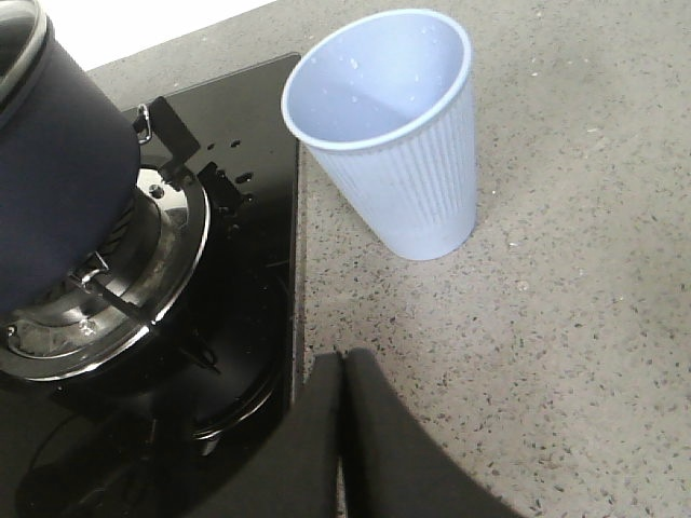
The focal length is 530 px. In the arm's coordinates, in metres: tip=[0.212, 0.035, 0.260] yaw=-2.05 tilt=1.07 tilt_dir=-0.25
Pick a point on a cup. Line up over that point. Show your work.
Cup: at (378, 99)
Where the gripper would land: (480, 510)
Gap right in the picture ~ -0.005 m
Gap up in the picture ~ 0.183 m
Picture right, in the arm's axes = (cos(yaw), sin(yaw)) = (cos(-2.05), sin(-2.05)) = (-0.461, -0.887)
Picture up, in the arm's axes = (-sin(yaw), cos(yaw)) = (0.887, -0.461)
Move = gap right * picture right + gap up * picture up = -0.005 * (-0.461, -0.887) + 0.183 * (0.887, -0.461) = (0.165, -0.080) m
New position = tip + move = (0.212, 0.035) + (0.165, -0.080) = (0.377, -0.045) m
Length of the move = sqrt(0.165**2 + (-0.080)**2) = 0.183 m
Lined up before moving (within 0.02 m)? 0.183 >= 0.02, so no
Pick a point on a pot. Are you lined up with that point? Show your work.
Pot: at (68, 145)
Where the gripper would land: (480, 510)
Gap right in the picture ~ -0.146 m
Gap up in the picture ~ 0.154 m
Picture right, in the arm's axes = (cos(yaw), sin(yaw)) = (cos(-2.05), sin(-2.05)) = (-0.461, -0.887)
Picture up, in the arm's axes = (-sin(yaw), cos(yaw)) = (0.887, -0.461)
Move = gap right * picture right + gap up * picture up = -0.146 * (-0.461, -0.887) + 0.154 * (0.887, -0.461) = (0.204, 0.059) m
New position = tip + move = (0.212, 0.035) + (0.204, 0.059) = (0.416, 0.094) m
Length of the move = sqrt(0.204**2 + 0.059**2) = 0.212 m
Lined up (within 0.02 m)? 0.212 >= 0.02, so no
